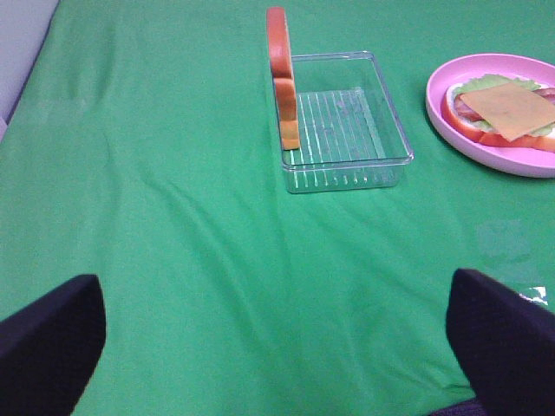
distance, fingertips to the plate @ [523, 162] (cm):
41.6
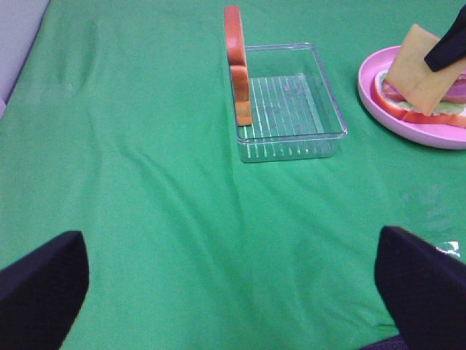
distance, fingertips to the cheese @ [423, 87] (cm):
43.4
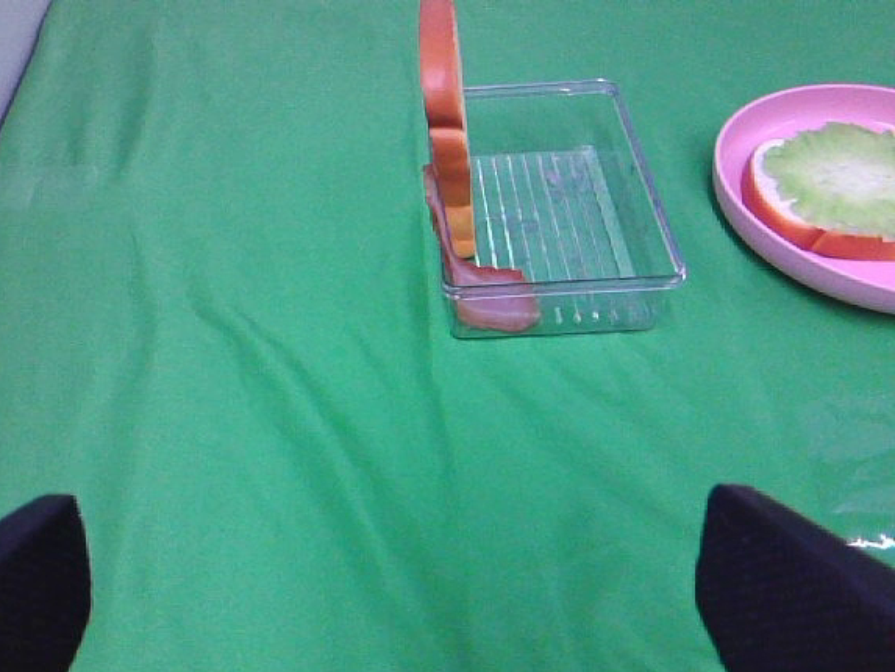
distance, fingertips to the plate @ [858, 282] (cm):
41.2
